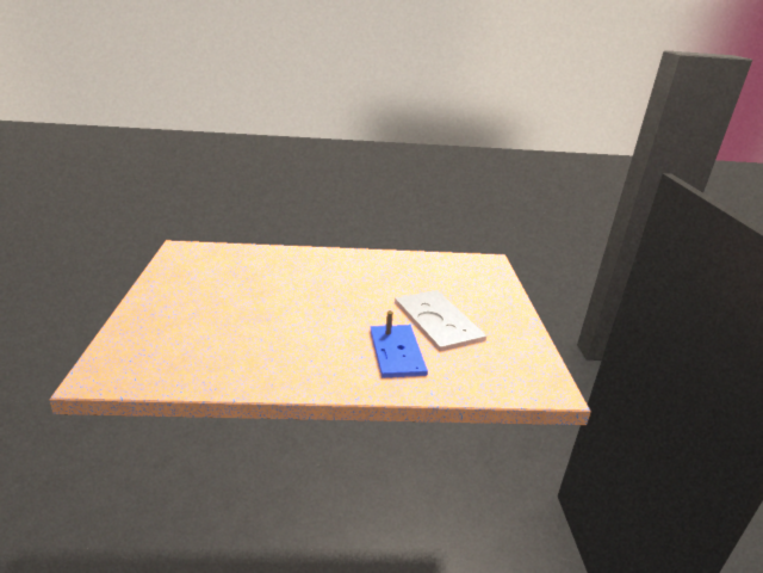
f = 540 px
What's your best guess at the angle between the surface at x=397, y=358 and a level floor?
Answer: about 0°
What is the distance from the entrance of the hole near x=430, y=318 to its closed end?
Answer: about 0.5 centimetres
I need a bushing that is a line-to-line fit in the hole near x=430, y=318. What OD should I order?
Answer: about 4.7 centimetres
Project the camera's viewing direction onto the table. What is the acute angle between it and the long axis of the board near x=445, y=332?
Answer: about 28°
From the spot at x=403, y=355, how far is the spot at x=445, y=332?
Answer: about 10.3 centimetres
